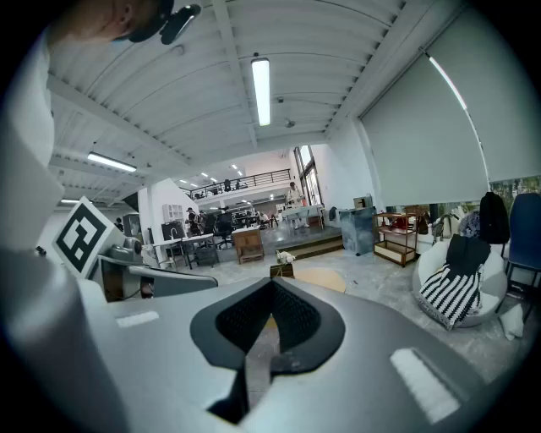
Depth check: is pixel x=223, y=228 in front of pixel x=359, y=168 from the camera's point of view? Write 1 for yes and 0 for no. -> 0
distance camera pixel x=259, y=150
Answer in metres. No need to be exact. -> 2.9 m
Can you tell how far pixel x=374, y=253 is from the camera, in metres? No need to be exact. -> 1.7 m
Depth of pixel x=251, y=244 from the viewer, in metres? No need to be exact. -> 2.7 m
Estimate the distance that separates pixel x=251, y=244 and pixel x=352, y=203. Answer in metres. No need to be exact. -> 2.4 m
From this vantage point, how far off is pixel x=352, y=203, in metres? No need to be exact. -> 2.6 m
